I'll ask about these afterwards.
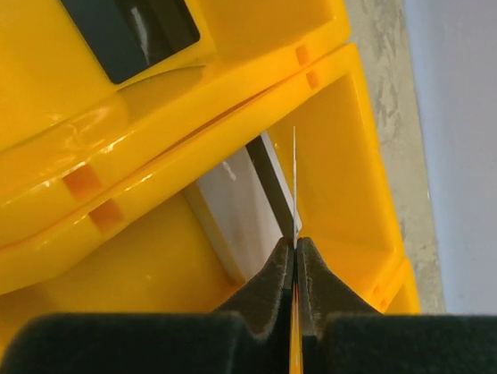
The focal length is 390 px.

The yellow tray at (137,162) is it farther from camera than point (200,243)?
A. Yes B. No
B
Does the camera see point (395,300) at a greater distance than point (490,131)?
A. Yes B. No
B
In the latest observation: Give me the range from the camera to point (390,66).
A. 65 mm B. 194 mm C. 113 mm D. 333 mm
D
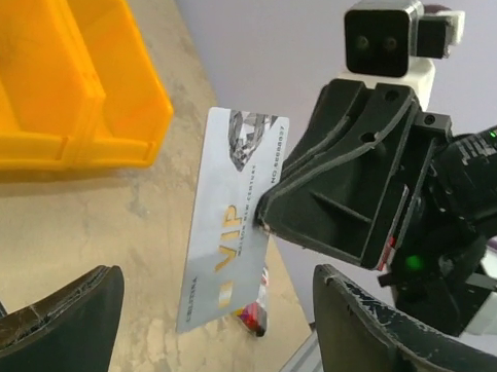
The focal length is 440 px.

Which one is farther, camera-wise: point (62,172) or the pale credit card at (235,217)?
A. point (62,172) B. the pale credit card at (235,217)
A
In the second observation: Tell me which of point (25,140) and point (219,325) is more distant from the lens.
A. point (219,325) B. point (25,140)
A
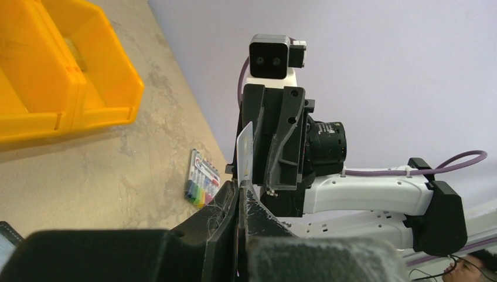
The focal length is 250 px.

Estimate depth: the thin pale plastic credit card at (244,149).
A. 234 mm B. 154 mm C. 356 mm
B
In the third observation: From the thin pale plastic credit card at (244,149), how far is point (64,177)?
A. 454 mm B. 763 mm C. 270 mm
C
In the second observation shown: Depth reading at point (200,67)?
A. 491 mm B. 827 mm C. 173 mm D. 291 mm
B
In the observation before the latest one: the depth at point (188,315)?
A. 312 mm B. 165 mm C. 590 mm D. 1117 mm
B
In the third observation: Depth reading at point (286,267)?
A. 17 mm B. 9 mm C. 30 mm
C
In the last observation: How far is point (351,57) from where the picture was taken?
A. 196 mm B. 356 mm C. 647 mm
C
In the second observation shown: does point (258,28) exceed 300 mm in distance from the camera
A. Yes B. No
A
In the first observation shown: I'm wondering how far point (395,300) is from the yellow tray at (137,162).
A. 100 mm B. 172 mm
B
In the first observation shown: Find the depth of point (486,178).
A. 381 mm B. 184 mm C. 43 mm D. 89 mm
A
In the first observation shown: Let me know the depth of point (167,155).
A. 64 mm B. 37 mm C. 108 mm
C
